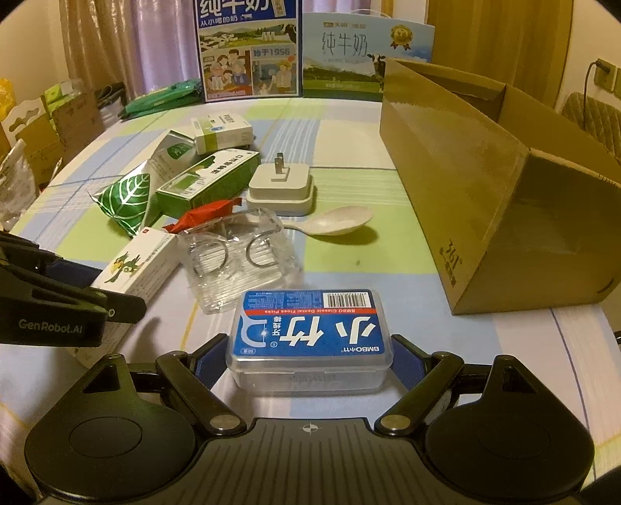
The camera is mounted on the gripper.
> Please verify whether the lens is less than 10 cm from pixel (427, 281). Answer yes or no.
No
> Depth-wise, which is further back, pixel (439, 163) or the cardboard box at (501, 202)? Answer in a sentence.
Between pixel (439, 163) and the cardboard box at (501, 202), the more distant from the lens is pixel (439, 163).
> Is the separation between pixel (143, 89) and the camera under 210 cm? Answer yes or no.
Yes
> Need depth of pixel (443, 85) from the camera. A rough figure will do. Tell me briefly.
The depth of pixel (443, 85) is 34 cm.
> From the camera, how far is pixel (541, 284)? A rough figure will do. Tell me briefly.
Along the camera's viewing axis, pixel (541, 284) is 16 cm out.
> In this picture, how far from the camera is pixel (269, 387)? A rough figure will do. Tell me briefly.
The camera is separated from pixel (269, 387) by 14 cm.
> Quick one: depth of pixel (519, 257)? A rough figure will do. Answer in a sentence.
From where the picture was taken, pixel (519, 257) is about 15 cm away.
